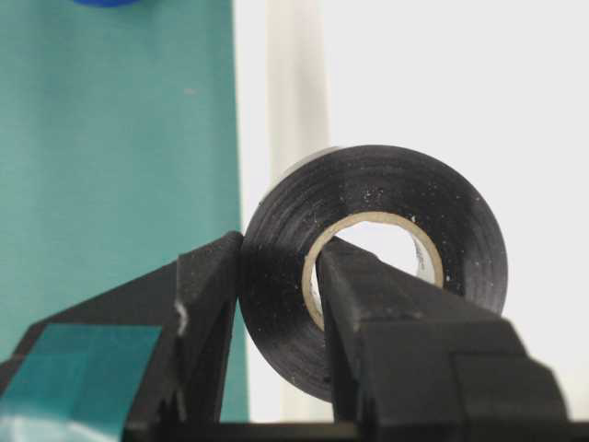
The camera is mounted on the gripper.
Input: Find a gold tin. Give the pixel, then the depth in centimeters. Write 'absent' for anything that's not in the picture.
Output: absent
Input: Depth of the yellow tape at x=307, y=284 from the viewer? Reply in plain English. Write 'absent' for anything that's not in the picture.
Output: absent
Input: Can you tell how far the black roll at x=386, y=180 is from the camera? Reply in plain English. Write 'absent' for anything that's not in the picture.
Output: The distance from the camera to the black roll at x=386, y=180 is 14.9 centimeters.
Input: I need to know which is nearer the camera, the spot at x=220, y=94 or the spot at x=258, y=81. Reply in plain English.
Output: Comparing how far the spot at x=220, y=94 and the spot at x=258, y=81 are from the camera, the nearer is the spot at x=258, y=81.
